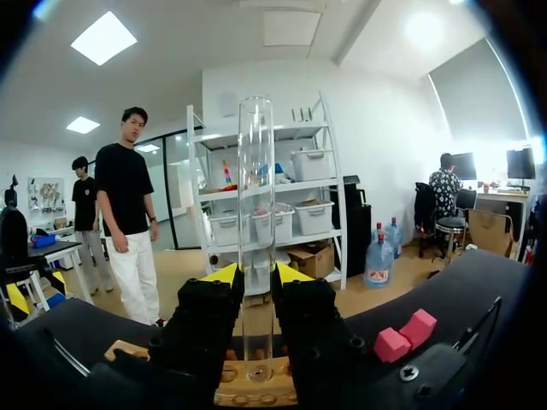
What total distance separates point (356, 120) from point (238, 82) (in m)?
1.45

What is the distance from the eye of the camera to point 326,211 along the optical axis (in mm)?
1311

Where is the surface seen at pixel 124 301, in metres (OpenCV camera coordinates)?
(-0.973, 0.721, 0.834)

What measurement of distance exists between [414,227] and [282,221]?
202.9cm

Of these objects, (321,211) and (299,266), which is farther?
(299,266)

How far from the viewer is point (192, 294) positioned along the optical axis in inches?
2.41

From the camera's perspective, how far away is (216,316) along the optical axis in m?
0.06

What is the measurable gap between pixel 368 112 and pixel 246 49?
1.62m

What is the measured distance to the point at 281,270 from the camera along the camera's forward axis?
3.56 inches

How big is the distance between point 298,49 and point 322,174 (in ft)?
5.21

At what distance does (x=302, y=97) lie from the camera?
1.76 meters

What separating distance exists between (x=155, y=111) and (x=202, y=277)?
9.276ft

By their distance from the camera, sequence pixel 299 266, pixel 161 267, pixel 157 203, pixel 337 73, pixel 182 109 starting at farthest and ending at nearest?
1. pixel 157 203
2. pixel 182 109
3. pixel 161 267
4. pixel 337 73
5. pixel 299 266

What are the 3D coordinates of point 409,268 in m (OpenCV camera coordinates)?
(1.536, 0.729, 1.310)

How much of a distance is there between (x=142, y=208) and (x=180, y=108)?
7.613ft

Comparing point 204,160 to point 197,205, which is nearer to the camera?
point 197,205

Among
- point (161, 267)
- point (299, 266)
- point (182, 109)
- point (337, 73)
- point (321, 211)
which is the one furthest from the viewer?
point (182, 109)

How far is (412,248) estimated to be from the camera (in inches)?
65.69

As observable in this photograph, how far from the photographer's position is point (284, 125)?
1.37 meters

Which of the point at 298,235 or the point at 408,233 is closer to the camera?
the point at 298,235

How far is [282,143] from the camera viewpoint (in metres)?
1.78

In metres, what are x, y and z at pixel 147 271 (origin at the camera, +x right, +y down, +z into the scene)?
(-0.869, 0.546, 1.084)

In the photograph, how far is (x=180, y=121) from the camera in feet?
9.73
